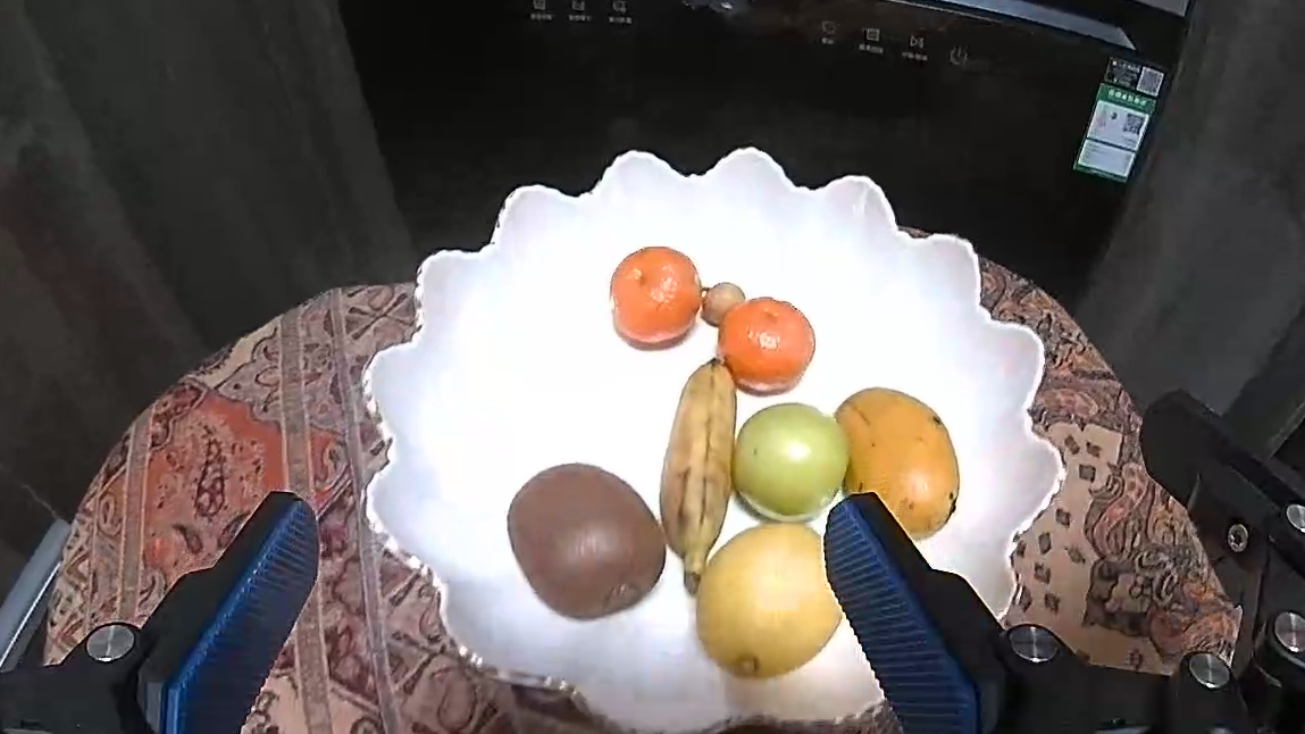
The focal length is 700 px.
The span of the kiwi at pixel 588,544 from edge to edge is 5.2 centimetres.
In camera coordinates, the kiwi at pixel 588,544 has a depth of 24.1 centimetres.
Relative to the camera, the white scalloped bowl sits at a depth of 33.2 centimetres.
